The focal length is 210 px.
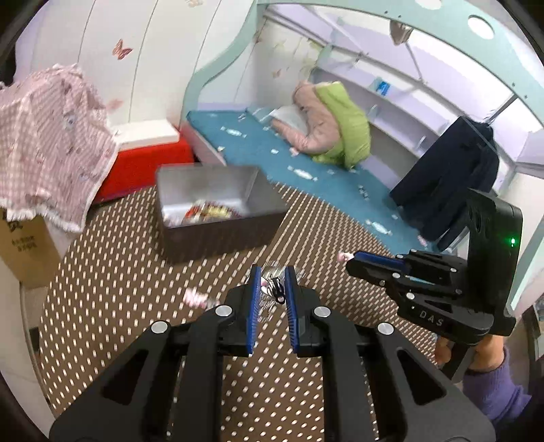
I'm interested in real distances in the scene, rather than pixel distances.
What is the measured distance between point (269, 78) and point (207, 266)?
171.8 centimetres

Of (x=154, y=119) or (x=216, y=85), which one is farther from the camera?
(x=216, y=85)

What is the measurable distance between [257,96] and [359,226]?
1551 mm

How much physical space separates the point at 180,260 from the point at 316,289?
0.170 meters

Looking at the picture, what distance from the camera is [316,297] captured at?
0.092 meters

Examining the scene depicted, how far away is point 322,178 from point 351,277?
0.941m

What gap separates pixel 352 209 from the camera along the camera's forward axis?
1028 mm

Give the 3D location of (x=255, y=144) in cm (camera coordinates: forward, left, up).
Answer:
(117.8, 9.8, 43.8)

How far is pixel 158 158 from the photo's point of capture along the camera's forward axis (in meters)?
1.021

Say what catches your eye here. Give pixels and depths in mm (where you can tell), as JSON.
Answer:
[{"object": "pink checked cloth", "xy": [51, 143]}, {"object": "dotted table", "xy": [102, 289], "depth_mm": 153}, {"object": "small white hair clip", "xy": [275, 287]}, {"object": "dark open box", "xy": [211, 211], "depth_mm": 257}]

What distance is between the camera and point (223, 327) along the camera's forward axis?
7.3cm

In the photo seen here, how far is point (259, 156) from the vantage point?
1.087 meters

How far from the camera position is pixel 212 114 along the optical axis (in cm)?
131.4

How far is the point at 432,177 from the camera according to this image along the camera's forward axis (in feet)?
3.029

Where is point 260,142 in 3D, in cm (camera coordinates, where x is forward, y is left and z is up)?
(121.9, 7.1, 46.7)

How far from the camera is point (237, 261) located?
248 mm

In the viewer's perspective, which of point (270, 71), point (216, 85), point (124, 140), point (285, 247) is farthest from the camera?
point (270, 71)

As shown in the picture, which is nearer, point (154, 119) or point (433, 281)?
point (433, 281)
